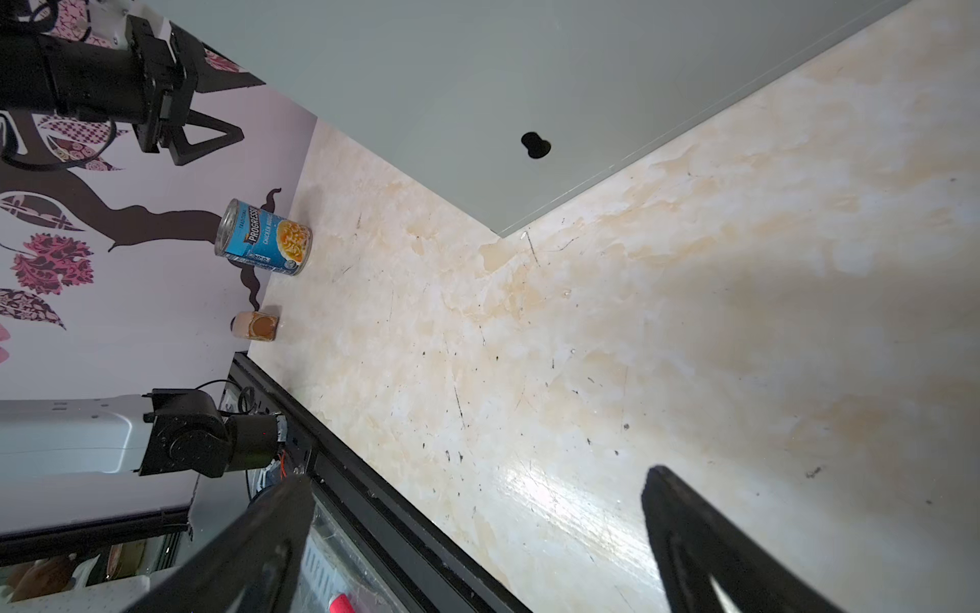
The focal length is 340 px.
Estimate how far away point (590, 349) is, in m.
0.231
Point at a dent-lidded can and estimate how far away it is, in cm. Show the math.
Pixel: (260, 239)
Edge pixels: (254, 265), (274, 214)
Size in pixels = sqrt((274 - 254)^2 + (265 - 214)^2) = 55 px
Physical size ≈ 8.0 cm
Distance from the camera = focal length * physical size / size in pixels = 340 * 8.0 / 55 = 49.5 cm
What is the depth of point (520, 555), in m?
0.230
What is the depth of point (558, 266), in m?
0.261
